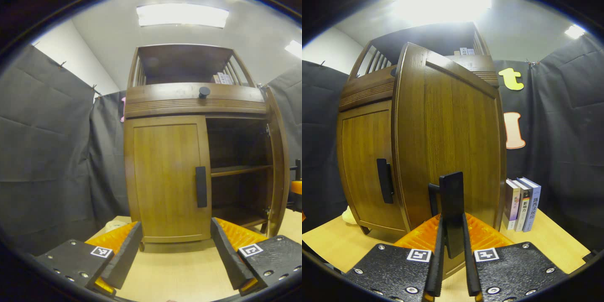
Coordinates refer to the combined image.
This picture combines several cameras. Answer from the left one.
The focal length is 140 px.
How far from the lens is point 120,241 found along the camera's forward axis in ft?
0.295

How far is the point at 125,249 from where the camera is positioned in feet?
0.259

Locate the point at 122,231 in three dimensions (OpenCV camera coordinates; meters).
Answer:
(-0.032, 0.090, 0.110)

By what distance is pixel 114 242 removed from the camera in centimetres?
8.7

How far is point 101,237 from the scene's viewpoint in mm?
90

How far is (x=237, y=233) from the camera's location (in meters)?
0.079

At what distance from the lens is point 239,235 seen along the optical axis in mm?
74

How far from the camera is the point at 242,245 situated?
0.059 meters

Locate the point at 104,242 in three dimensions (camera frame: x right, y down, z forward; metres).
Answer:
(-0.043, 0.086, 0.083)

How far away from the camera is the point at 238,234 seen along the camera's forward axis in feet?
0.252
